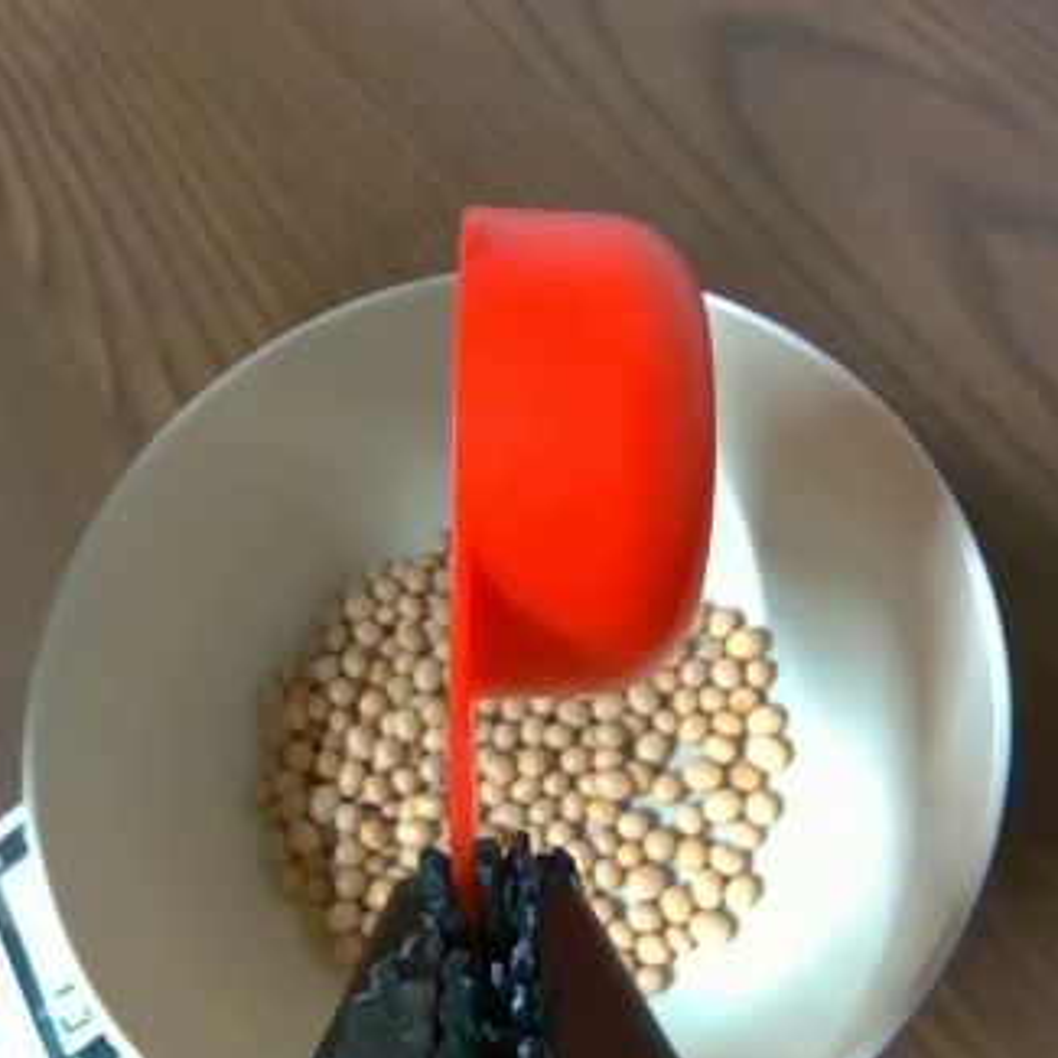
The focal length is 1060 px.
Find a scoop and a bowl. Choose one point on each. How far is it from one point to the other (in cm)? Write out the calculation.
Scoop: pixel (584, 340), depth ≈ 10.6 cm
Bowl: pixel (288, 486), depth ≈ 23.7 cm
Difference across the image ≈ 5.0 cm
Depth difference = 23.7 − 10.6 = 13.1 cm
Total distance = √(difference across the image² + depth difference²) = √(5.0² + 13.1²) = 14.0 cm
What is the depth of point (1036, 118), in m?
0.325
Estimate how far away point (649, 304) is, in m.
0.110
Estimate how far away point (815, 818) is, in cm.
20.5
